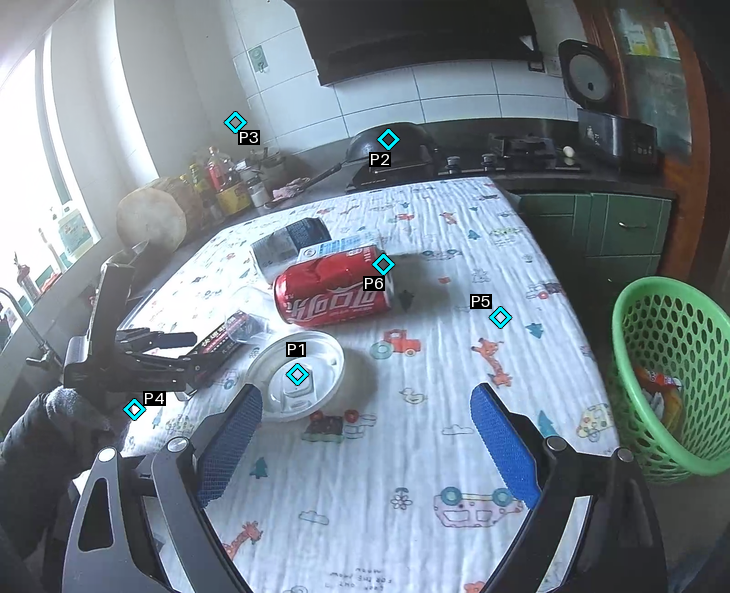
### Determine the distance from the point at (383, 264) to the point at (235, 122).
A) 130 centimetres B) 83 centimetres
A

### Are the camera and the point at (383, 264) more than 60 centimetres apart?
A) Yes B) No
B

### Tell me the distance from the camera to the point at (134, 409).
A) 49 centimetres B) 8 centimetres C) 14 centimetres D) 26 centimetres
D

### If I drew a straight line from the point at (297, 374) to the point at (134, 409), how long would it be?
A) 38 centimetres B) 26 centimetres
B

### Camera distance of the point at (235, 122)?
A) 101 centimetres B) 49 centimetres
A

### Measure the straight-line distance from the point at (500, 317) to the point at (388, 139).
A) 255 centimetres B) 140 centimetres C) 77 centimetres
C

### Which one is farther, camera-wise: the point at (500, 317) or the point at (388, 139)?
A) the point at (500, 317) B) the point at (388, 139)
B

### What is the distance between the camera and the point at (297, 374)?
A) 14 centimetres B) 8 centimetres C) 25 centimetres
C

